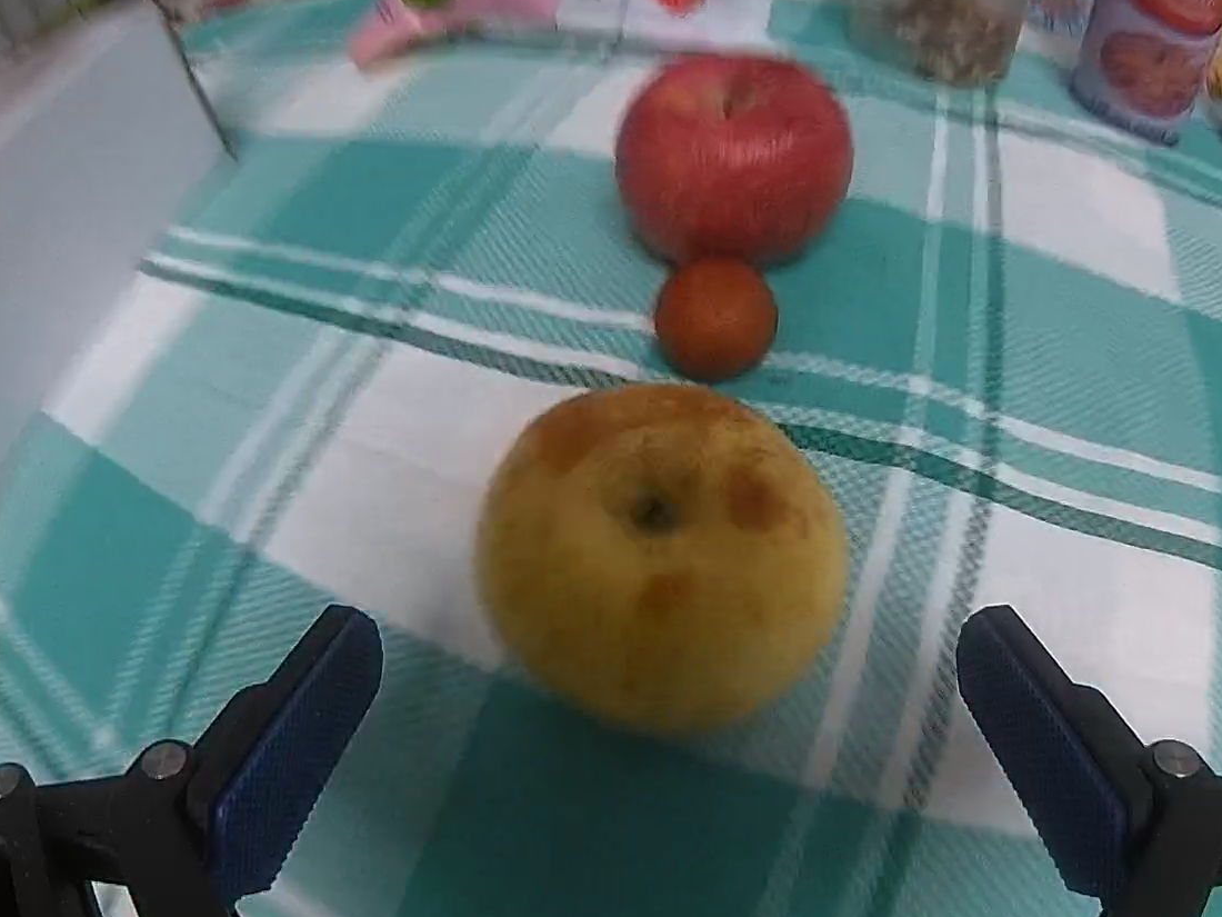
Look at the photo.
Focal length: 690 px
Work out whether the bruised yellow fruit at pixel (660, 557) or the red apple at pixel (735, 157) is the more distant one.
The red apple, by depth.
Edge to edge, how wide is the bruised yellow fruit at pixel (660, 557)?
My estimate is 6.3cm.
What's the depth to the small orange fruit at pixel (717, 319)?
Approximately 16.4cm.
